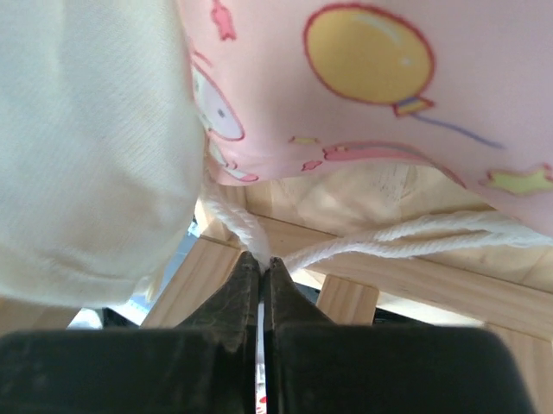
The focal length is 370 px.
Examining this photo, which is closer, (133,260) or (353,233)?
(133,260)

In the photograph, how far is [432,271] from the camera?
177 millimetres

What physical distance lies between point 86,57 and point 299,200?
0.416 feet

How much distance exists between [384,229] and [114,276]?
123 millimetres

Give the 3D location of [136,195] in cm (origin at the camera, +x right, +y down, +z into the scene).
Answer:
(-3.7, -0.3, 9.7)

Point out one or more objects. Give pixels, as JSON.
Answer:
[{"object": "pink cushion", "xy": [427, 113]}]

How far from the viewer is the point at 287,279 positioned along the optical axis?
0.107 metres

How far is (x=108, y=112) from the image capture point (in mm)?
84

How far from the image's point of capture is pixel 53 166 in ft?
0.256

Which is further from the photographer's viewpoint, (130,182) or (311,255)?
(311,255)

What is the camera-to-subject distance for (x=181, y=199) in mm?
108

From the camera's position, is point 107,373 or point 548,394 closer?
point 107,373

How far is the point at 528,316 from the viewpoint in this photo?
16.0cm

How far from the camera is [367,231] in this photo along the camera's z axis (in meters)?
0.185

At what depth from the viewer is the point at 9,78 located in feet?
0.218

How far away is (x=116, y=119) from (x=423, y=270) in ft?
0.491

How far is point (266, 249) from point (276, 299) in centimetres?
4.7

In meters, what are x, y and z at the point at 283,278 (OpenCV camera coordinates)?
(0.002, 0.021, 0.108)
